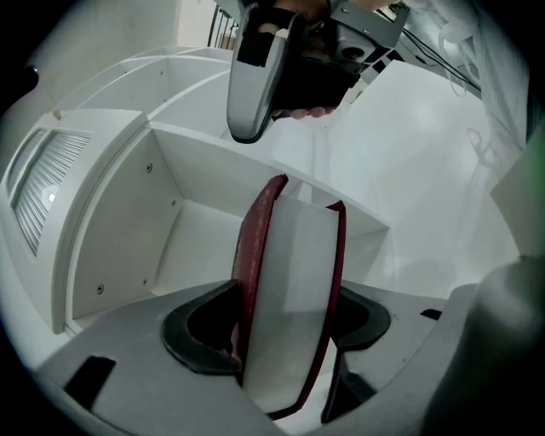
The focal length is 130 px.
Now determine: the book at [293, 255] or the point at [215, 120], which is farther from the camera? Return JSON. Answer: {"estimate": "point at [215, 120]"}
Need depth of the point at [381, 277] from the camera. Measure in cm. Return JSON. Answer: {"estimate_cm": 21.6}
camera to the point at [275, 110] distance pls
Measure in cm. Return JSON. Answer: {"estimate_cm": 8.8}
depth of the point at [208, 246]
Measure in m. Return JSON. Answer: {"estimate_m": 0.299}
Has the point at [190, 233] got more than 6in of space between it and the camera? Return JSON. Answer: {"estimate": true}
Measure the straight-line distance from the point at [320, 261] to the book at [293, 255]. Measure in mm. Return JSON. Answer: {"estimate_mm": 22}
